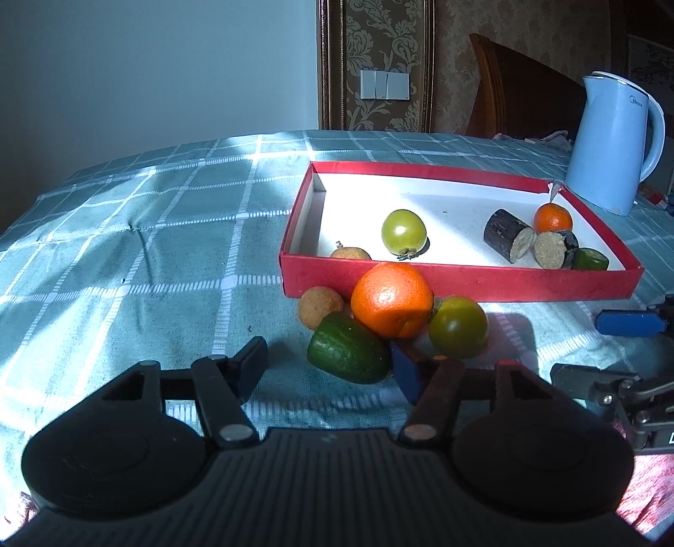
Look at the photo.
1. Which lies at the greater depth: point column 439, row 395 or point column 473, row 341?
Point column 473, row 341
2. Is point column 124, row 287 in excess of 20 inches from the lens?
No
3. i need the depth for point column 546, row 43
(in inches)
About 39.4 inches
